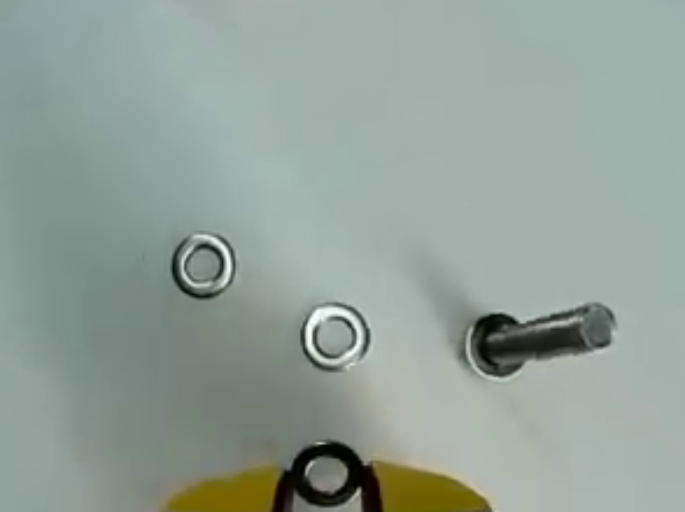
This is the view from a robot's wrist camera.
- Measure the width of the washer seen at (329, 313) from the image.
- 0.020 m wide.
